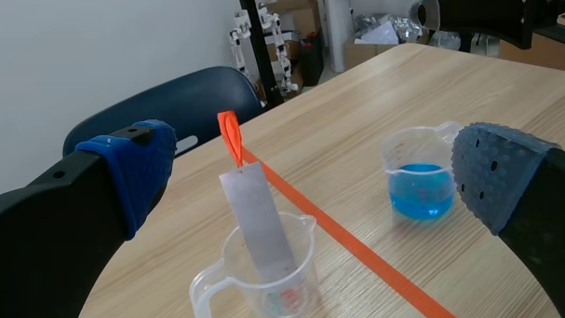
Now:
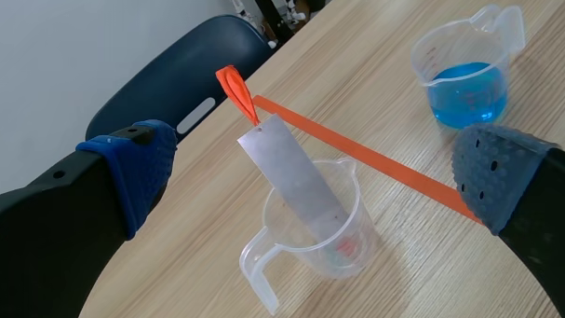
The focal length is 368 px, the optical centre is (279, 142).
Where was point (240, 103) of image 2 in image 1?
[231, 144]
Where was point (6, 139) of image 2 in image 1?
out of view
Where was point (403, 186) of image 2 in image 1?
[351, 256]
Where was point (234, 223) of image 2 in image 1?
[189, 255]
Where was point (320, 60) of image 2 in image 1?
[304, 129]
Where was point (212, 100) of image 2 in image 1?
[195, 138]
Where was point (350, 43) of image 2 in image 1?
[333, 122]
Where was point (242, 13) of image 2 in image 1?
[241, 69]
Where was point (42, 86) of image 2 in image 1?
[34, 81]
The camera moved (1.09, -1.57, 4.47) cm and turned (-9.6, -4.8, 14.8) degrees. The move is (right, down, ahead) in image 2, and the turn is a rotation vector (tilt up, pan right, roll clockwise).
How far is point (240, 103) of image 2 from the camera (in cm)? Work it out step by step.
Match in image 1: (231, 144)
Lens distortion: small
Without the rotation = (231, 144) rotated by (9.6, 4.8, -14.8) degrees = (256, 91)
Parallax in x = 256 - 240 = 16 px
Pixels from centre = 256 - 279 = -23 px
Depth = (focal length × move right - pixels from centre × move ahead) / parallax = (368 × 1.09 - (-23) × 4.47) / 16 = (401.12 - (-102.81)) / 16 = 503.93 / 16 = 31.5 cm
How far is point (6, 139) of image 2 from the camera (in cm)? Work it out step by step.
Match in image 1: out of view, so can't triangulate
Estimated depth ≈ 91.4 cm
